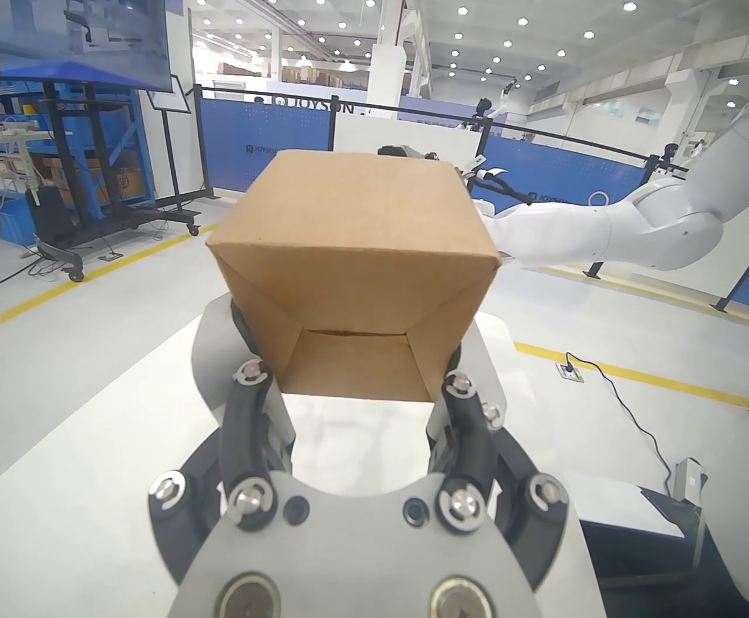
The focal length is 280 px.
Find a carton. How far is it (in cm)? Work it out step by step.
Location: (350, 252)
Opposite edges: (218, 266), (490, 284)
Size in pixels = sqrt((490 - 218)^2 + (284 - 266)^2) = 273 px
Actual size ≈ 8.3 cm
Depth = focal length * actual size / size in pixels = 280 * 8.3 / 273 = 8.5 cm
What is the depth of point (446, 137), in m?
2.449
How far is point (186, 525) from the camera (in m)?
0.063
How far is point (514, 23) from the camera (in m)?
4.003
